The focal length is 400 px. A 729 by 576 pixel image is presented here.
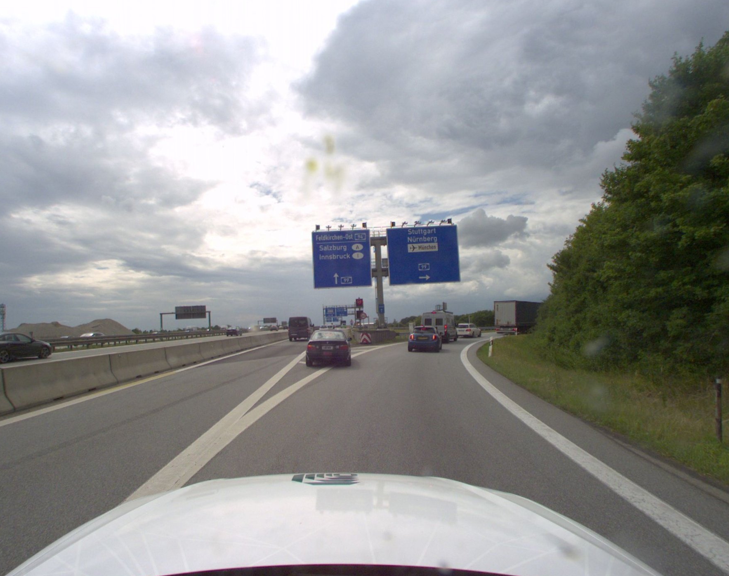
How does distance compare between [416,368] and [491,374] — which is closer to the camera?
[491,374]

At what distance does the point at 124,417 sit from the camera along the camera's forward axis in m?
6.30

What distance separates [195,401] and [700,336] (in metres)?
12.7

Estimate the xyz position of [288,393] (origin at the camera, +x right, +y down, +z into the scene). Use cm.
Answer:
(-173, 233, 862)

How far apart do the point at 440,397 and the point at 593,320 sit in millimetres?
10314

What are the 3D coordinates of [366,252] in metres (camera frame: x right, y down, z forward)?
(-0.01, -3.42, 40.19)

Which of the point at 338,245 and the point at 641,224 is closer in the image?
the point at 641,224

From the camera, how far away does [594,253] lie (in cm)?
1684

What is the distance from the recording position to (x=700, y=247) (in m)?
13.4

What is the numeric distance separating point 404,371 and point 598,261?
9.12 meters

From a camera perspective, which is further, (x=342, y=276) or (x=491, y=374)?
(x=342, y=276)

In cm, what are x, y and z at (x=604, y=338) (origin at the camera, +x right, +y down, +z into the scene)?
(785, 172, 1423)

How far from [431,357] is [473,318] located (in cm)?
5690

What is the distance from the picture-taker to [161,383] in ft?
33.6

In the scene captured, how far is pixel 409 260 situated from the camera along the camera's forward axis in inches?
1595

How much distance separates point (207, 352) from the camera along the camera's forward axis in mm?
17971

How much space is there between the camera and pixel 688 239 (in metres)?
10.5

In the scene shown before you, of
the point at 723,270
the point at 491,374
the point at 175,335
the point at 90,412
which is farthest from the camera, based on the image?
the point at 175,335

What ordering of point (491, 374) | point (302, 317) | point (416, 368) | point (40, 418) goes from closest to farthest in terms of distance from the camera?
point (40, 418), point (491, 374), point (416, 368), point (302, 317)

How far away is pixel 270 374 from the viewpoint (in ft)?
39.8

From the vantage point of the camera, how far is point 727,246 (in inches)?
493

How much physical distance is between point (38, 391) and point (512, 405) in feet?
30.8

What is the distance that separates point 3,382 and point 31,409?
711mm
